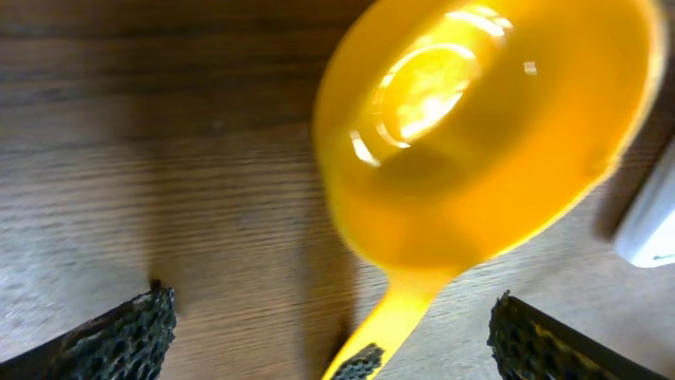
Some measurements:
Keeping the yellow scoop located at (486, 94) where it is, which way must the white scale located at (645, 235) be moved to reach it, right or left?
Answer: Left.
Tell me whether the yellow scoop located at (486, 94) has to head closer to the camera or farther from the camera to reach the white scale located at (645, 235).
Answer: Farther.
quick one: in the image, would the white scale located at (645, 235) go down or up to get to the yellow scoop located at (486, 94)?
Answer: Up.
